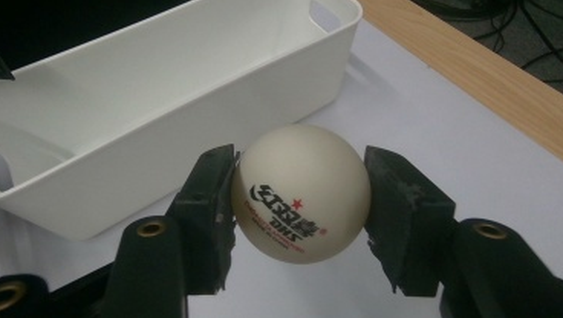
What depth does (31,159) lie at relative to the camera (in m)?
0.251

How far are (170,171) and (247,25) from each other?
15.4cm

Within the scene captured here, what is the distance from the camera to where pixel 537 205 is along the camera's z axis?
0.880 feet

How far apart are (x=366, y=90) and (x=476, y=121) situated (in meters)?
0.103

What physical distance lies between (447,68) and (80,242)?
401 millimetres

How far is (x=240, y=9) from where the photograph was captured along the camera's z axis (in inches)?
11.28

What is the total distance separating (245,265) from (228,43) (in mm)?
196

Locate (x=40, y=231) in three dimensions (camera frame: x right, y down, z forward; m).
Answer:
(-0.191, 0.058, 0.254)

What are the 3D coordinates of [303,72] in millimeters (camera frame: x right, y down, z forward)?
(16, -65, 249)

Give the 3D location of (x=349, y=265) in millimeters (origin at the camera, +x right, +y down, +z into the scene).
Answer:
(49, 77, 243)

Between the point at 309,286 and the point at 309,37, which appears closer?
the point at 309,286

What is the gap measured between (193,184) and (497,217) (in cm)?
26.4

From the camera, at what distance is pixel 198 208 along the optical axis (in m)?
0.072

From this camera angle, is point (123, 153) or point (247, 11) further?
point (247, 11)

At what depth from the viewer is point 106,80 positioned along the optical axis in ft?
0.840

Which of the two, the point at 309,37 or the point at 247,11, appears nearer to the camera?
the point at 247,11

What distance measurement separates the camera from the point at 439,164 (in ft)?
0.946

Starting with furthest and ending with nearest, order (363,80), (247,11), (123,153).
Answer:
1. (363,80)
2. (247,11)
3. (123,153)

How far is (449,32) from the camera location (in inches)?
16.22

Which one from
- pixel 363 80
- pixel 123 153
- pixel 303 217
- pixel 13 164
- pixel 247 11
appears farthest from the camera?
pixel 363 80

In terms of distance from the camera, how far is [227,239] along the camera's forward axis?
87 mm

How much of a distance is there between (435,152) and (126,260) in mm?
286

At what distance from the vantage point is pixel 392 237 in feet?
0.268
